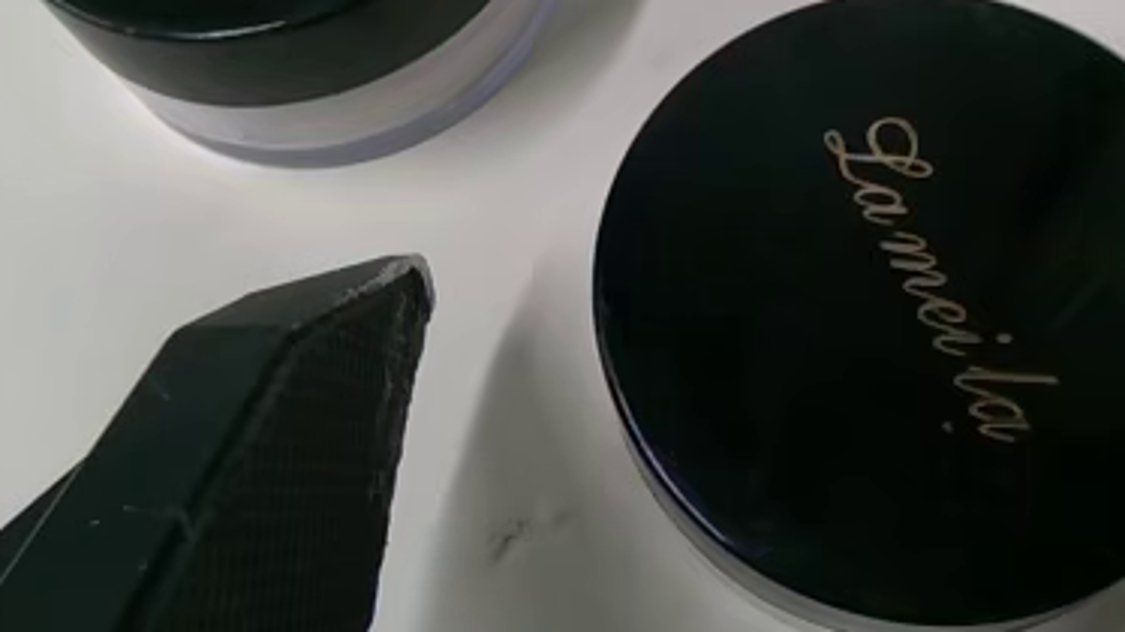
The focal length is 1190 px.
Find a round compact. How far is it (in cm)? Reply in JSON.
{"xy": [927, 281], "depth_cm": 8.8}
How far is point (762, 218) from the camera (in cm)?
9.0
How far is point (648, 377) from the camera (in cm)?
8.7
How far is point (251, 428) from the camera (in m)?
0.066
